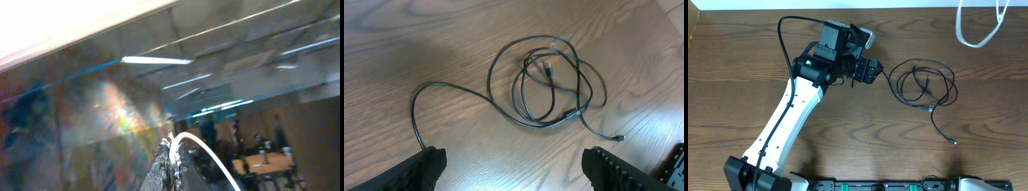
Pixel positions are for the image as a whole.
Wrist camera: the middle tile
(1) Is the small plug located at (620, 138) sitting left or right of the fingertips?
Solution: Right, I think.
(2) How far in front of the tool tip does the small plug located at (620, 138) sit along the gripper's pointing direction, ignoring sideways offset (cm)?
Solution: About 26.4 cm.
